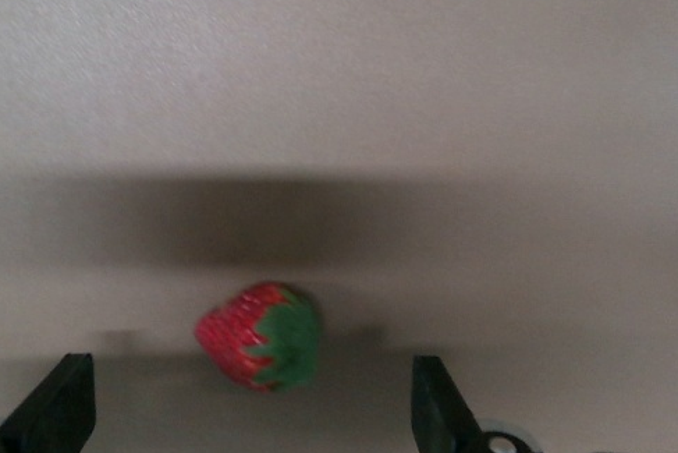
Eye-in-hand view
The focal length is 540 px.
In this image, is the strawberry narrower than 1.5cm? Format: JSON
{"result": false}
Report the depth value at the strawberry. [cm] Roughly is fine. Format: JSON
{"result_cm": 16}
